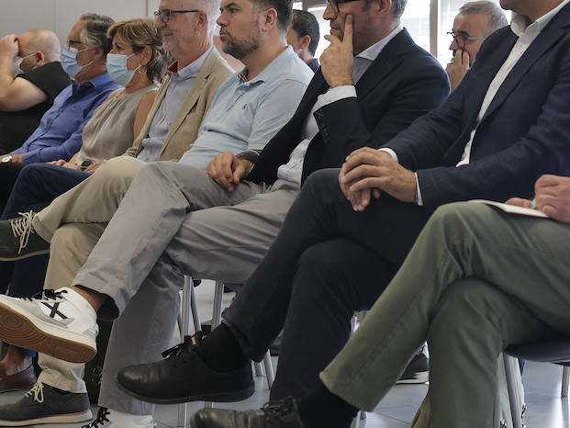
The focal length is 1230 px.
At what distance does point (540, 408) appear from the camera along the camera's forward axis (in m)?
3.70

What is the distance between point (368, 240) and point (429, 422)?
70 centimetres

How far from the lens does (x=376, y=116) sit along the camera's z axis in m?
3.04

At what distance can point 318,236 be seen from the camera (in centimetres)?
258

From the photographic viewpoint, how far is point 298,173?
316 cm

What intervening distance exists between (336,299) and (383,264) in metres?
0.13

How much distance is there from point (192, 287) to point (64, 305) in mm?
1165

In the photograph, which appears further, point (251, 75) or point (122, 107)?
point (122, 107)

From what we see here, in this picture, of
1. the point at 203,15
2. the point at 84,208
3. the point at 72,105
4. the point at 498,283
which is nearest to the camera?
the point at 498,283

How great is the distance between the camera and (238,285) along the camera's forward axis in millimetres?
3438

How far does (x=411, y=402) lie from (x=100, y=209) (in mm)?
1174

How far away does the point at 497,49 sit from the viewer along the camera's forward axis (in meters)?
2.90

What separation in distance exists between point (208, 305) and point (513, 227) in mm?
3959

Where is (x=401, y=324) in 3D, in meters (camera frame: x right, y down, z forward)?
(0.20, 0.19, 2.09)

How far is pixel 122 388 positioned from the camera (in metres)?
2.81

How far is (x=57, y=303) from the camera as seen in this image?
2.83 metres

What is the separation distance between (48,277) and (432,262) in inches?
62.9

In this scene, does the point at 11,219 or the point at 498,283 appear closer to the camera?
the point at 498,283

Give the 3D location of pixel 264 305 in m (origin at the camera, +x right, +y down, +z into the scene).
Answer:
(-0.04, 0.19, 2.59)

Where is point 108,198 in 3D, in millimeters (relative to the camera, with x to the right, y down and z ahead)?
(-464, -40, 3318)

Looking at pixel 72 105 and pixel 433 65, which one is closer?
pixel 433 65

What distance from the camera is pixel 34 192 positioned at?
388 centimetres

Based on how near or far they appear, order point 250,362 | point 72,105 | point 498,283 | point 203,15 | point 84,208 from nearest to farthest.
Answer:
point 498,283 → point 250,362 → point 84,208 → point 203,15 → point 72,105
